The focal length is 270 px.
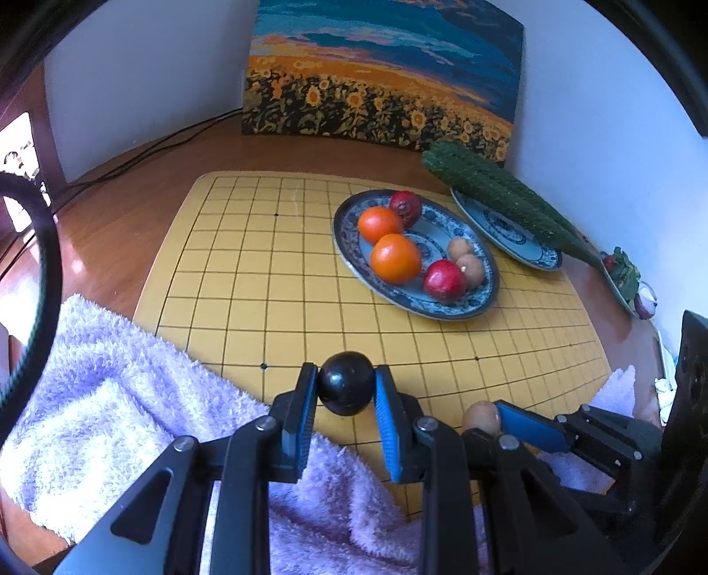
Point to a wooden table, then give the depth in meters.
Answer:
[146, 177], 0.237 meters

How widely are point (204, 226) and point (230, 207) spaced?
32 millimetres

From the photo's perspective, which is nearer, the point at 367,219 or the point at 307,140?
the point at 367,219

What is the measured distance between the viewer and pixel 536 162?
42.5cm

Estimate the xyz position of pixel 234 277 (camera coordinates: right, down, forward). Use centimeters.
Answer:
(-7.3, -1.7, 17.4)

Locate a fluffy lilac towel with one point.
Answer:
[111, 398]

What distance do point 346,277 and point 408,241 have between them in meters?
0.050

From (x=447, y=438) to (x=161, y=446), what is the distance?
11.8cm

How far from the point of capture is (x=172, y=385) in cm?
11.6

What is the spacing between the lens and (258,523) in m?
0.043

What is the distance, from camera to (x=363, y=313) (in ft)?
0.580

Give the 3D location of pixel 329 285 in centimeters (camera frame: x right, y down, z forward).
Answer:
(-0.8, -1.1, 18.5)

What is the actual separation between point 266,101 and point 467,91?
339 millimetres

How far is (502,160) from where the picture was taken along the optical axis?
42.2cm

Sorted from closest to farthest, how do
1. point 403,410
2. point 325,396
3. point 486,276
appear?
point 403,410 → point 325,396 → point 486,276

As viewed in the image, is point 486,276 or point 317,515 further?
point 486,276

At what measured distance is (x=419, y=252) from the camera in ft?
0.582

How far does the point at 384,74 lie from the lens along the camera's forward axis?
303mm

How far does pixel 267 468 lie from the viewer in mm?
65
